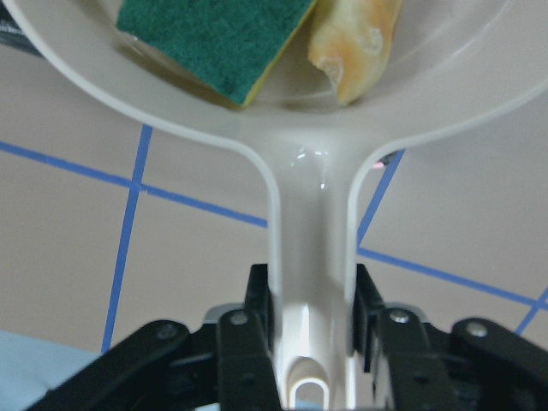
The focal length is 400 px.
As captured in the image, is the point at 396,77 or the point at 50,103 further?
the point at 50,103

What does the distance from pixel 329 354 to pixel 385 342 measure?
0.049 metres

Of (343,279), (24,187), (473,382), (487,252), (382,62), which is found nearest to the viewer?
(473,382)

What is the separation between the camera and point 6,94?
1.231ft

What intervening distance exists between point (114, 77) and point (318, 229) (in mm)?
93

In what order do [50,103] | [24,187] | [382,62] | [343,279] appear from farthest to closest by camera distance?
[24,187], [50,103], [382,62], [343,279]

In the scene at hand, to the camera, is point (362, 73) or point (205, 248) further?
point (205, 248)

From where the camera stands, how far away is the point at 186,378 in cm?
10.0

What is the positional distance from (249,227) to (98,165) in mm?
166

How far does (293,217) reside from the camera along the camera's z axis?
14.0cm

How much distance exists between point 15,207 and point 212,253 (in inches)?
8.40

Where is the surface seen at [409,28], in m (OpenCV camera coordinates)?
(0.060, -0.080, 0.179)

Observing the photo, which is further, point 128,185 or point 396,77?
point 128,185

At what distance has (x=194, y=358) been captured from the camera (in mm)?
99

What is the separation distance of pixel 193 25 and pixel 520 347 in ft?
0.521

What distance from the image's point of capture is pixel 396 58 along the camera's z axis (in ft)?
0.594

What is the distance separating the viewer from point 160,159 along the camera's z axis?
1.323ft

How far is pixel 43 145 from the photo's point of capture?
395 millimetres

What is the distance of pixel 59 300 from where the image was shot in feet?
1.499

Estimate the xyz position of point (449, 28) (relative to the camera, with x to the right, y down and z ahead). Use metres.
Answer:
(0.076, -0.079, 0.176)

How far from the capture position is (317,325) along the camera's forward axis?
0.142m

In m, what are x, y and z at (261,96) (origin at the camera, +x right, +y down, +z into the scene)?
(-0.007, -0.050, 0.184)

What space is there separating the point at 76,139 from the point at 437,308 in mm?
440
